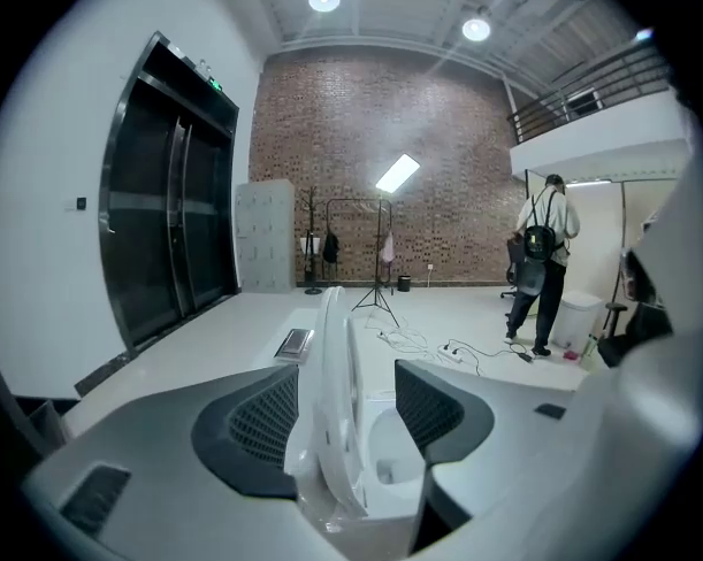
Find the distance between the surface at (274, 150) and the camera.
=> around 2.54 metres
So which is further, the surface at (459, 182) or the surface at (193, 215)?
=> the surface at (459, 182)
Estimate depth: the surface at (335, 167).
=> around 2.66 metres
